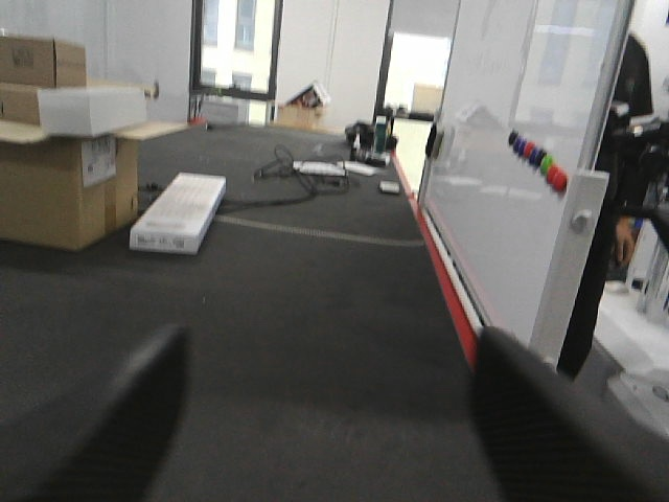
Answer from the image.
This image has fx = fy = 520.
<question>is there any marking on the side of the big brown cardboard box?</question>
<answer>yes, there's a white label with dark print stuck on its side.</answer>
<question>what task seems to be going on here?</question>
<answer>no clear task is under way, the gripper just seems to be facing a dark surface with nothing in its grasp.</answer>
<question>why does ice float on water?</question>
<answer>ice is less dense than liquid water because water expands when it freezes.</answer>
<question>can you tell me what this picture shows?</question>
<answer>it's an indoor workspace with a long dark surface holding cardboard boxes, a flat white box and some cables, with a whiteboard with colorful magnets on the right and windows at the back.</answer>
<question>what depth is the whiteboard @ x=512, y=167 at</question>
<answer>Estimated at 34.5 in.</answer>
